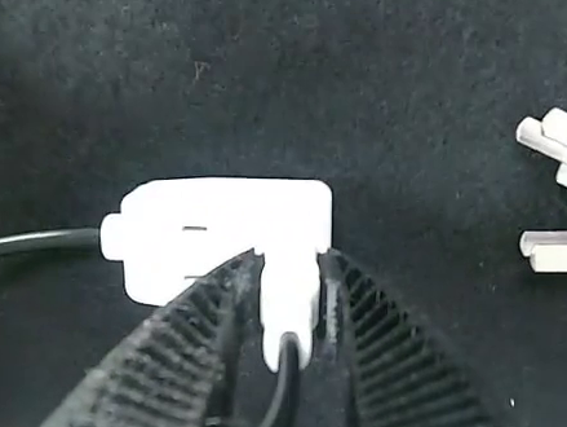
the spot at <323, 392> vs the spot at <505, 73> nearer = the spot at <505, 73>
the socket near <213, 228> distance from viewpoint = 139 millimetres
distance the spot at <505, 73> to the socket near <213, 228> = 78 millimetres
